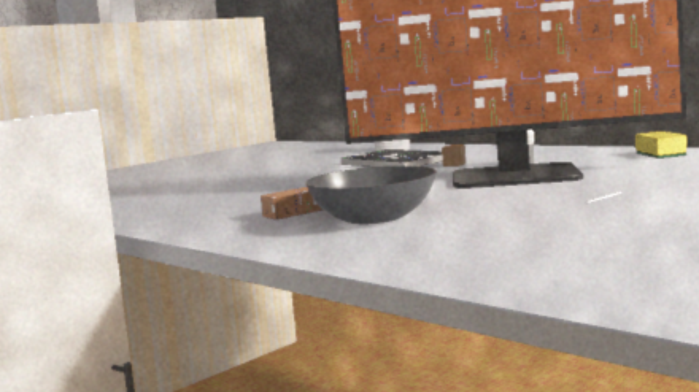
Straight-line distance, the sponge located at (661, 145) to the book located at (393, 157)? Tell me briefly.
Answer: My estimate is 55 cm.
How far does the camera sit from the monitor located at (510, 30)? Tell me briefly.
Answer: I'd estimate 136 cm.
Which of pixel (404, 137) and the bowl located at (372, 199) is the camera farther from? Tell me briefly.
Answer: Pixel (404, 137), by depth.
